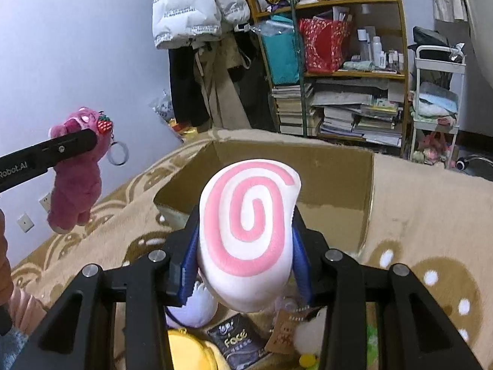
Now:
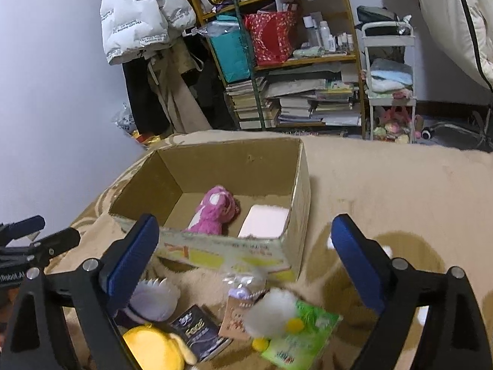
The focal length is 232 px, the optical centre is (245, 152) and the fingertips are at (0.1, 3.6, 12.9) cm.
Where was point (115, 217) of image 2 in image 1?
[161, 206]
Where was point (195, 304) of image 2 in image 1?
[238, 313]
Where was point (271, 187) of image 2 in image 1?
[329, 197]
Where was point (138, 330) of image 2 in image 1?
[170, 334]
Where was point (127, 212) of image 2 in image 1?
[175, 202]
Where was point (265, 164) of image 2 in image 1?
[331, 173]
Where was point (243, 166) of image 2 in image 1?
[307, 171]
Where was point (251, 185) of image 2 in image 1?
[308, 192]
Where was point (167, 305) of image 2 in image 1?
[206, 311]
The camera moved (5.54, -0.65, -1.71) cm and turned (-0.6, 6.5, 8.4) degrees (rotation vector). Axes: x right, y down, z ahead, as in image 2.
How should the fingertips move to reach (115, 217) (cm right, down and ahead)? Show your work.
Match in image 1: (161, 206)
Lens distortion: too large to triangulate
Estimated depth ≈ 26.4 cm
Right of the camera ≈ -17.2 cm
Down from the camera ≈ 8.6 cm
Offset = (right, down, depth) − fingertips = (-17.2, 8.6, 26.4) − (0.1, 3.6, 12.9) = (-17.3, 5.0, 13.5) cm
Would the fingertips close on that exact spot? no
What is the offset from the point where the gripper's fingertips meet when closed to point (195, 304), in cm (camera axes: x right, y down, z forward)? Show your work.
Match in image 1: (238, 313)
Lens distortion: too large to triangulate
Estimated depth ≈ 23.3 cm
Right of the camera ≈ -6.1 cm
Down from the camera ≈ 18.6 cm
Offset = (right, down, depth) − fingertips = (-6.1, 18.6, 23.3) − (0.1, 3.6, 12.9) = (-6.2, 15.0, 10.4) cm
Would the fingertips close on that exact spot? no
